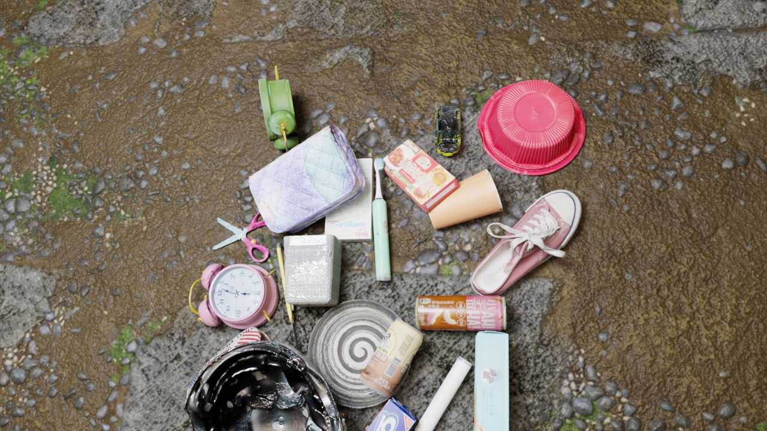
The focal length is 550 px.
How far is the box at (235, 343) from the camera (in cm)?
92.8
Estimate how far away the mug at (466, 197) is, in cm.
96.3
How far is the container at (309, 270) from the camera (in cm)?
95.1
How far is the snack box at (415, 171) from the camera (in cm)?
97.6
